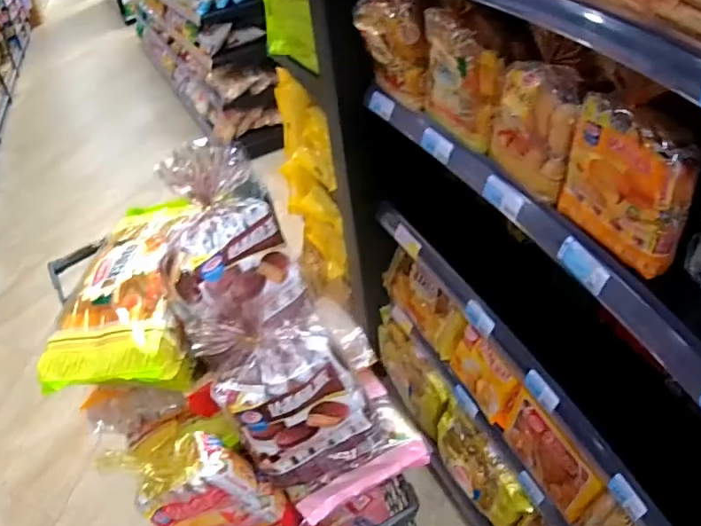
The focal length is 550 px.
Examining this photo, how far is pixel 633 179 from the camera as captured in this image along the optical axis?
0.564m

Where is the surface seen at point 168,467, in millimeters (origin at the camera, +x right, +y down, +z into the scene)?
(-222, 239, 600)

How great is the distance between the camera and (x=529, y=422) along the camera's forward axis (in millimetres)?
1008

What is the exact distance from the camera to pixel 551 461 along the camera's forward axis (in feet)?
3.156

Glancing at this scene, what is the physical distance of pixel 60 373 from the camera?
632mm

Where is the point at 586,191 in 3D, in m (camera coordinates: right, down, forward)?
(0.296, -0.099, 0.645)

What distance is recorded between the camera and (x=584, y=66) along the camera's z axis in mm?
610

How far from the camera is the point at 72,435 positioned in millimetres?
1816

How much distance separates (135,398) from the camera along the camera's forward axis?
2.533ft

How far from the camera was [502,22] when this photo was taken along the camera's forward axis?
75.4 centimetres

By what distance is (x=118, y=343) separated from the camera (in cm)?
64.7
